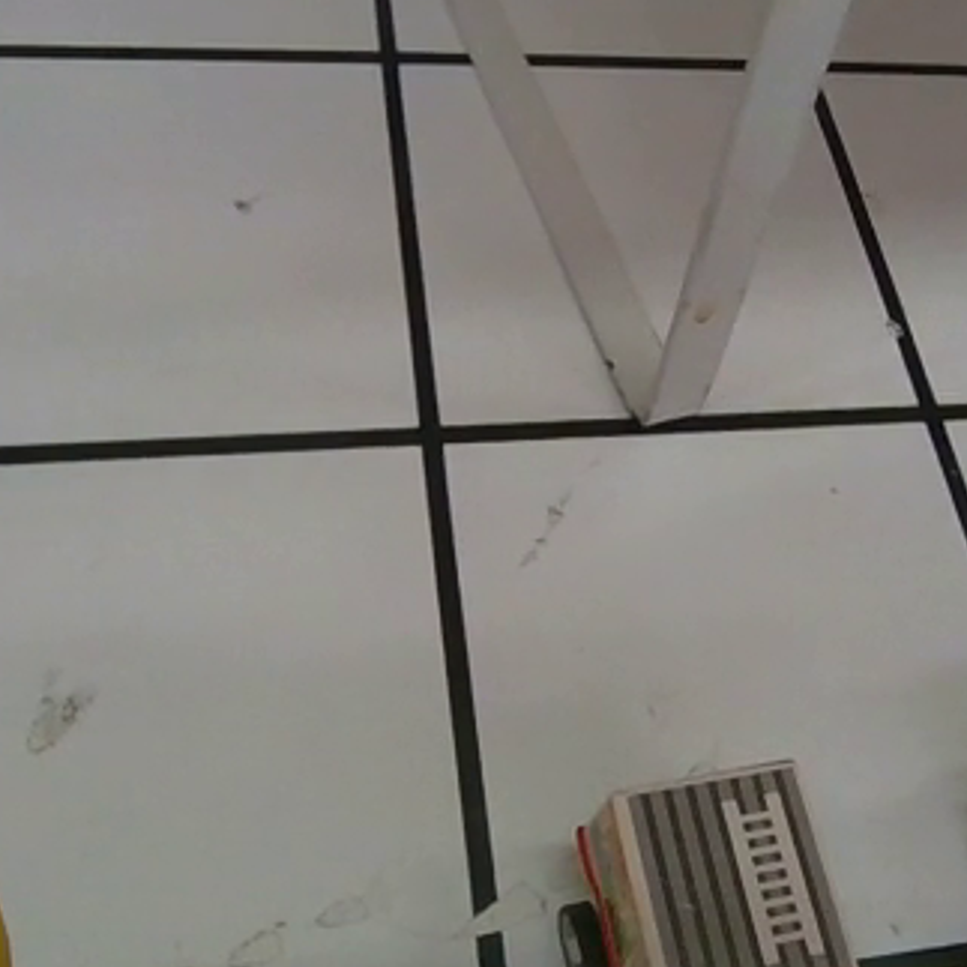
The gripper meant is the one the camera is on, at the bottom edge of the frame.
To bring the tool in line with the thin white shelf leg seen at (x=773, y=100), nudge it right.
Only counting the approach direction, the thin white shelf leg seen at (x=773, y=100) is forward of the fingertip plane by 9.6 cm.
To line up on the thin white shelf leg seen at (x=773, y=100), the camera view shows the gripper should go up.
